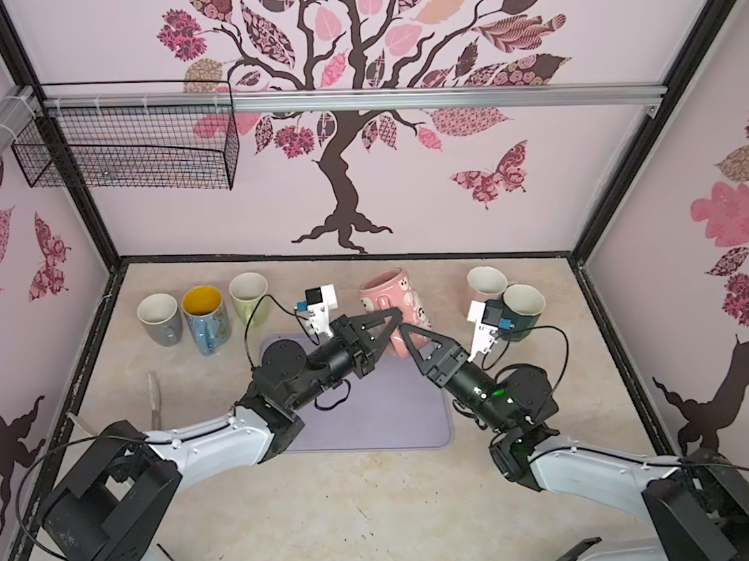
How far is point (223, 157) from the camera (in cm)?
84.2
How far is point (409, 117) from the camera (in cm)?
99.9
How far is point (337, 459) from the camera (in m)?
0.914
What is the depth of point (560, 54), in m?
0.902
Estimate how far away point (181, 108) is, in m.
0.927
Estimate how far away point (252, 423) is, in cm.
62.2
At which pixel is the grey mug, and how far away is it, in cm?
(159, 312), 102.8 cm
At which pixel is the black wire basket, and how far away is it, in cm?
(142, 136), 96.9 cm
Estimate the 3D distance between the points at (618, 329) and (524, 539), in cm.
57.7
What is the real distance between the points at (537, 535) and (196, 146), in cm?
86.2
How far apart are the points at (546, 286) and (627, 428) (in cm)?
36.5
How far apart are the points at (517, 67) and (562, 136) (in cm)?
20.9
